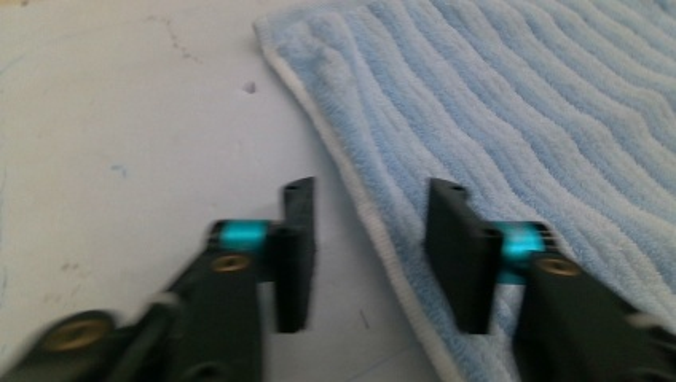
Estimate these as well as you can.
Question: Verify: pixel [235, 110] has smaller depth from the camera than pixel [316, 46].
Answer: yes

Question: Looking at this photo, what's the depth of pixel [332, 80]?
Answer: 6.0 inches

Question: depth of pixel [343, 105]
Answer: 5.6 inches

Question: What distance separates pixel [268, 188] from pixel [343, 105]?
Answer: 1.9 inches

Question: Need to know the nearer one: pixel [493, 51] or pixel [518, 202].
Answer: pixel [518, 202]

Question: Give the depth of pixel [268, 188] relative to the camera.
Answer: 4.8 inches

Question: Pixel [332, 80] from pixel [493, 51], distance?
Answer: 3.4 inches

